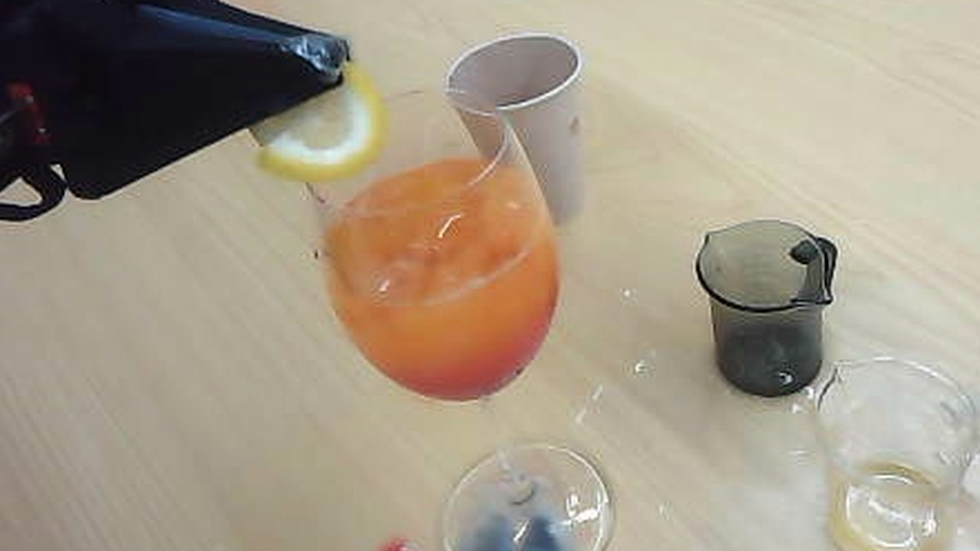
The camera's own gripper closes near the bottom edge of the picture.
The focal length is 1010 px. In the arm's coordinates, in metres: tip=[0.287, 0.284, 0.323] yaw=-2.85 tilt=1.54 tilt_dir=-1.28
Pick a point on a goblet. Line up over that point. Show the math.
Goblet: pixel (441, 258)
Spot straight below the gripper: below the picture
Error right in the picture ≈ -0.061 m
Error up in the picture ≈ 0.182 m
Picture right, in the arm's axes = (cos(yaw), sin(yaw)) = (cos(-2.85), sin(-2.85)) = (-0.958, -0.287)
Picture up, in the arm's axes = (-sin(yaw), cos(yaw)) = (0.287, -0.958)
Move = error right · picture right + error up · picture up = -0.061 · (-0.958, -0.287) + 0.182 · (0.287, -0.958) = (0.111, -0.157) m
Goal = tip + move = (0.287, 0.284) + (0.111, -0.157) = (0.398, 0.127) m
Distance to move = √(0.111² + (-0.157)²) = 0.192 m
Lined up already (within 0.02 m)? 0.192 ≥ 0.02, so no
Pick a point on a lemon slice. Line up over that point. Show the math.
Lemon slice: pixel (325, 132)
Spot straight below the gripper: below the picture
Error right in the picture ≈ -0.098 m
Error up in the picture ≈ 0.212 m
Picture right, in the arm's axes = (cos(yaw), sin(yaw)) = (cos(-2.85), sin(-2.85)) = (-0.958, -0.287)
Picture up, in the arm's axes = (-sin(yaw), cos(yaw)) = (0.287, -0.958)
Move = error right · picture right + error up · picture up = -0.098 · (-0.958, -0.287) + 0.212 · (0.287, -0.958) = (0.155, -0.175) m
Goal = tip + move = (0.287, 0.284) + (0.155, -0.175) = (0.442, 0.109) m
Distance to move = √(0.155² + (-0.175)²) = 0.234 m
Lined up already (within 0.02 m)? 0.234 ≥ 0.02, so no
